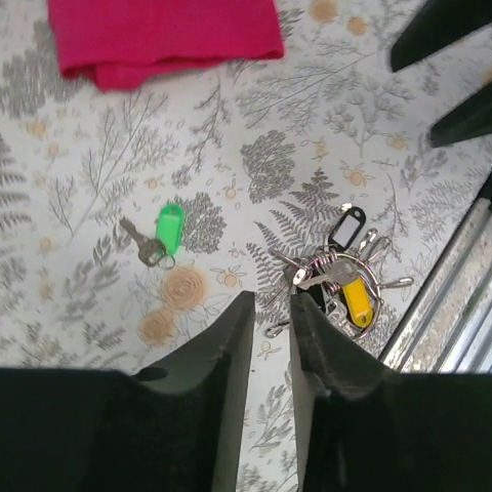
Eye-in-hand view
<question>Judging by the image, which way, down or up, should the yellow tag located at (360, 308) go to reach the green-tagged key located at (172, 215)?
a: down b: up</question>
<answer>b</answer>
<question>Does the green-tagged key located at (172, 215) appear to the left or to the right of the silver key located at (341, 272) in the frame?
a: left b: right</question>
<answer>a</answer>
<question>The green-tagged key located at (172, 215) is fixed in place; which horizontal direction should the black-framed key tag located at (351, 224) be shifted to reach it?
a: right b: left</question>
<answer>b</answer>
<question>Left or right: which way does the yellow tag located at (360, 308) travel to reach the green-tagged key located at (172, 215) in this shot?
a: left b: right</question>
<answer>a</answer>
